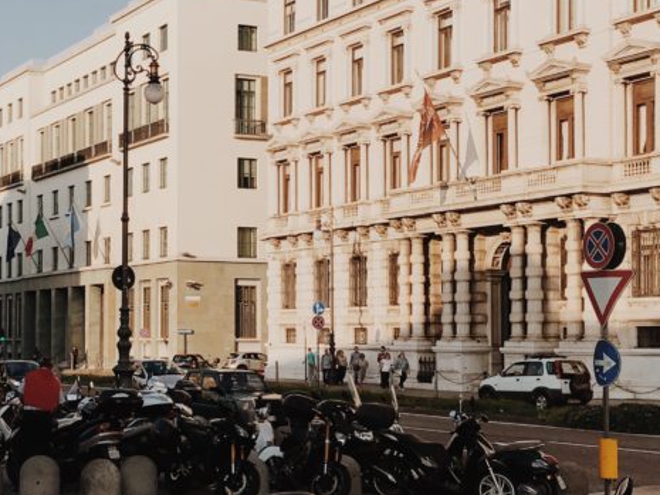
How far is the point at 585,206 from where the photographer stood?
4603 centimetres

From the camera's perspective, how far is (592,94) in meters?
46.2

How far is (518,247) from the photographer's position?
49103mm

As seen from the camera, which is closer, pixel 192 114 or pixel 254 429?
pixel 254 429

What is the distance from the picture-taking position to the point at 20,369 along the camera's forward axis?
43.8 m

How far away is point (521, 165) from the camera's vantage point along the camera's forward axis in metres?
49.3

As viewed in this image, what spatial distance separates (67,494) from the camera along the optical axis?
18376 millimetres

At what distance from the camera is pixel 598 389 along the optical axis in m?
45.5

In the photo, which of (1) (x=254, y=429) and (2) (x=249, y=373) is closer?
(1) (x=254, y=429)

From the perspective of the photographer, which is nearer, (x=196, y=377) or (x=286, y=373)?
(x=196, y=377)

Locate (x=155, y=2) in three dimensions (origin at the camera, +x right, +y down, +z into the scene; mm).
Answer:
(-8940, -12630, 74563)

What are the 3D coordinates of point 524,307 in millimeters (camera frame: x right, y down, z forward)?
(6322, 1938, 49130)

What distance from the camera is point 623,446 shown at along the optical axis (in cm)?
2752

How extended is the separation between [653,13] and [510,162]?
809 cm

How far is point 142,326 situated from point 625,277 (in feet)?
207

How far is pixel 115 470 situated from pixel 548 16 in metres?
33.8

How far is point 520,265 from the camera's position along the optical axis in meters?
49.0

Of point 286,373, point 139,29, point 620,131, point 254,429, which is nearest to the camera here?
point 254,429

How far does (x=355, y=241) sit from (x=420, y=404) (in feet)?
58.7

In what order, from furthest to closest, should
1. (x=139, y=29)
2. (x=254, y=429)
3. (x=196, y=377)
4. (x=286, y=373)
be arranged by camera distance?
(x=139, y=29), (x=286, y=373), (x=196, y=377), (x=254, y=429)

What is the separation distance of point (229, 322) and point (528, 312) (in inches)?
1071

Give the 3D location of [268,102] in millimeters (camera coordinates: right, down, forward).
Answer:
(-2830, -6731, 68080)

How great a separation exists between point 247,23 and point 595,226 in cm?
6106
